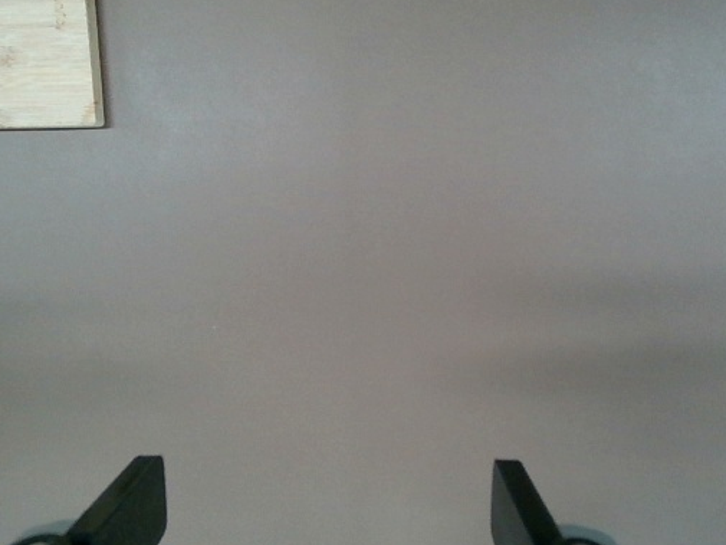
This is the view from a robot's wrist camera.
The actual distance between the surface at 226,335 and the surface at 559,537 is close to 50.1 centimeters.
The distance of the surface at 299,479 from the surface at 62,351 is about 28.9 centimeters.
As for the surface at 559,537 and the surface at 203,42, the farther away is the surface at 203,42.
